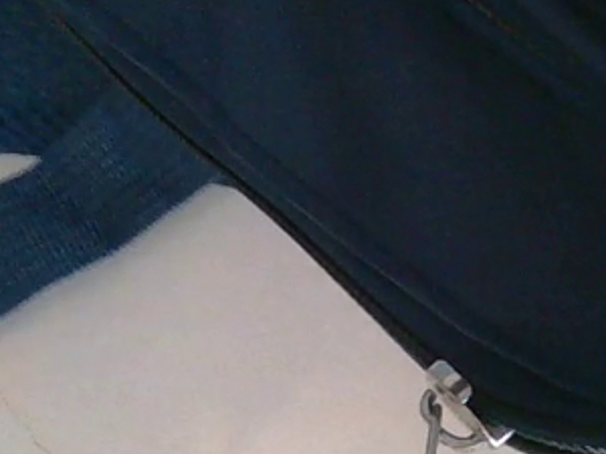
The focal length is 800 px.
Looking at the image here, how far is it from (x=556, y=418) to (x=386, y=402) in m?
0.041

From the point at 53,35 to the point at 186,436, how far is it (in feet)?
0.298

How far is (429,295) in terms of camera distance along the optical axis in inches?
5.51

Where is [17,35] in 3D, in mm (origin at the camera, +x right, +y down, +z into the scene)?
(-57, -38, 172)

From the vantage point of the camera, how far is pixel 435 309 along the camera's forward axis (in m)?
0.140

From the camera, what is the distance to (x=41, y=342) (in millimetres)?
194

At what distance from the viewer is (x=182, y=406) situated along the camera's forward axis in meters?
0.184

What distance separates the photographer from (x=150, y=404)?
0.614ft

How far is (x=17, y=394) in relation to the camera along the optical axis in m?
0.200

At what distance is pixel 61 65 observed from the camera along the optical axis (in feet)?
0.556

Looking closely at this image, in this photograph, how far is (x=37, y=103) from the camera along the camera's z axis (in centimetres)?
17.4

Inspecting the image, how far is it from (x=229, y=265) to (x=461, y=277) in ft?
0.180

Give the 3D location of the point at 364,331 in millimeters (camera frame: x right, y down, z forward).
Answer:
(13, 22, 163)

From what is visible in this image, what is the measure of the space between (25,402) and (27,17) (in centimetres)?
9.1

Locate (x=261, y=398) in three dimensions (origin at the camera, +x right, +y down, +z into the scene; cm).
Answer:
(-0.9, 3.8, 17.6)

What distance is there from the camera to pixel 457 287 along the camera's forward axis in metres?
0.138
